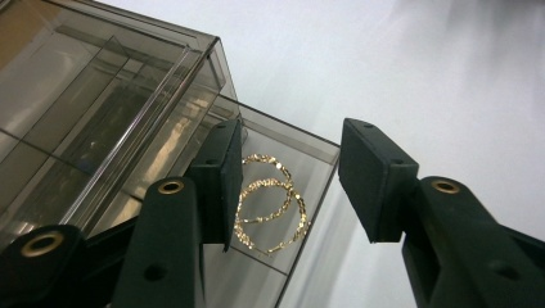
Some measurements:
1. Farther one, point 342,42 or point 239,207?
Point 342,42
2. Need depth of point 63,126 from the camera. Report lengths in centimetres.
Approx. 14.7 cm
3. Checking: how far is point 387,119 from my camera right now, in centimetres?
Approx. 22.7 cm
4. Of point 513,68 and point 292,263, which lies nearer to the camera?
Point 292,263
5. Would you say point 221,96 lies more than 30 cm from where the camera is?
No
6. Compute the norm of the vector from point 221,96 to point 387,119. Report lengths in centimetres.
Approx. 14.0 cm
